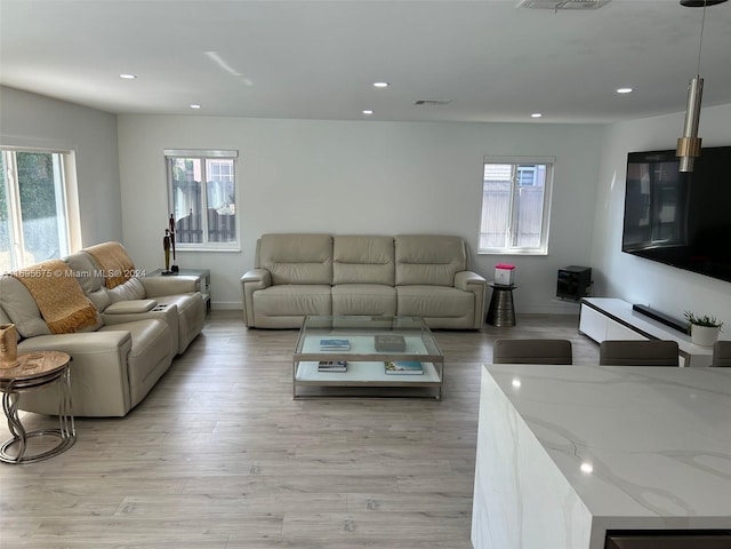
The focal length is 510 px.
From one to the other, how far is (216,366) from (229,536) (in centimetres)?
242

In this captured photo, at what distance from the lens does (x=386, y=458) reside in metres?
3.32

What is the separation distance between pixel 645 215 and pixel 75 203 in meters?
5.90

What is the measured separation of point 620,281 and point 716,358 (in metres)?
3.35

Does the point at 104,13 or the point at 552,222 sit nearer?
the point at 104,13

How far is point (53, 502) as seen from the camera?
2.82m

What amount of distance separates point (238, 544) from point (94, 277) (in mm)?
3186

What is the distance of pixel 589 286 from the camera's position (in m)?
6.49

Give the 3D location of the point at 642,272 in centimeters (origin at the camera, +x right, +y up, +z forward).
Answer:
(297, 2, 550)

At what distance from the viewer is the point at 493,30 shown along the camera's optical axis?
238cm

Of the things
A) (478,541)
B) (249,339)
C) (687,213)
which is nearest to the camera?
(478,541)

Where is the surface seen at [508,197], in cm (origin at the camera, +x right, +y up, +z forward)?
(190, 102, 679)

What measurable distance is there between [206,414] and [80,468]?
921mm

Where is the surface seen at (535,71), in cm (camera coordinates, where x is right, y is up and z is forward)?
(107, 128, 325)

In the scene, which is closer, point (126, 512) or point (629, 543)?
point (629, 543)

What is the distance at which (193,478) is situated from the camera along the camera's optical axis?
3064mm

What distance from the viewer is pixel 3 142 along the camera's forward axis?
4.23 meters

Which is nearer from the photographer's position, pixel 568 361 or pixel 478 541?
pixel 478 541

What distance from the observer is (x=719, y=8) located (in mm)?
2039

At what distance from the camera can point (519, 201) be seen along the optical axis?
680 centimetres

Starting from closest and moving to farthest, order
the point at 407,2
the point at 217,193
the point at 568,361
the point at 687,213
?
the point at 407,2
the point at 568,361
the point at 687,213
the point at 217,193

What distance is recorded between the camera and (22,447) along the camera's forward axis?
323 centimetres

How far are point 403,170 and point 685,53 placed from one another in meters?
4.08
